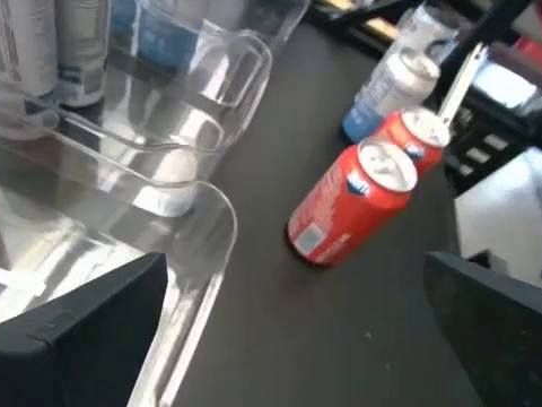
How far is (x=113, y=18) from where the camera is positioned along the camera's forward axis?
16.06 inches

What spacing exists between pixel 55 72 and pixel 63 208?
0.105m

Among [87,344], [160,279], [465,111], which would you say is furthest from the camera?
[465,111]

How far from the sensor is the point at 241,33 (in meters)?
0.527

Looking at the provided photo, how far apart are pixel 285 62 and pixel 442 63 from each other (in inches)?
14.13

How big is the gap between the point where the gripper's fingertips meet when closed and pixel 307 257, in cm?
23.8

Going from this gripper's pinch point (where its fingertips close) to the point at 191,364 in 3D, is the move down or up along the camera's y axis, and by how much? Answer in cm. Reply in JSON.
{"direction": "down", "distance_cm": 9.7}

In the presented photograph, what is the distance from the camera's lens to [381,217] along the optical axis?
0.286 m

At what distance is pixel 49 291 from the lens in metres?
0.251

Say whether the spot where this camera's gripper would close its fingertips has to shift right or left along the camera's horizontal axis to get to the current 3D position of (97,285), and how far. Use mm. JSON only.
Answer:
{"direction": "left", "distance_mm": 46}

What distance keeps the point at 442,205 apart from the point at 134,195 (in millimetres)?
390

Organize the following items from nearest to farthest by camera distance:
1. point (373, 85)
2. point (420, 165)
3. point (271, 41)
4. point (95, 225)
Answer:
point (95, 225), point (420, 165), point (373, 85), point (271, 41)

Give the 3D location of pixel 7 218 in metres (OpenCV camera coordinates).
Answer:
(-0.196, 0.011, 0.266)

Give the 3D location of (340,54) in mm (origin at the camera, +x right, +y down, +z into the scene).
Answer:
(115, -247, 612)

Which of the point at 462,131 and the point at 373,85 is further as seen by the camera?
the point at 462,131

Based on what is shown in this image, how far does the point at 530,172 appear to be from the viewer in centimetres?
281.4

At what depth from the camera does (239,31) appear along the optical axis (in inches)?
20.91

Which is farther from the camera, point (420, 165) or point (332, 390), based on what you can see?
point (420, 165)

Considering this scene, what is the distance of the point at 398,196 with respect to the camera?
0.900 ft

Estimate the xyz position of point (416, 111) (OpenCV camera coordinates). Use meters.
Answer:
(0.137, -0.087, 0.348)

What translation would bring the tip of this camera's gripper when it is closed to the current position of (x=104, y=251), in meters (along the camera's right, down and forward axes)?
(-0.138, 0.017, 0.172)

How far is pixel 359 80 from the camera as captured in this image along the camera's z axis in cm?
59.0

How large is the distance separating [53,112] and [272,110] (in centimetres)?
24.9

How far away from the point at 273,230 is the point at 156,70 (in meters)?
0.230

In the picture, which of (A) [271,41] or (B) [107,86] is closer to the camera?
(B) [107,86]

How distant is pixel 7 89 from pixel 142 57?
188mm

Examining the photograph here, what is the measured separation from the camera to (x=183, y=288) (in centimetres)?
29.1
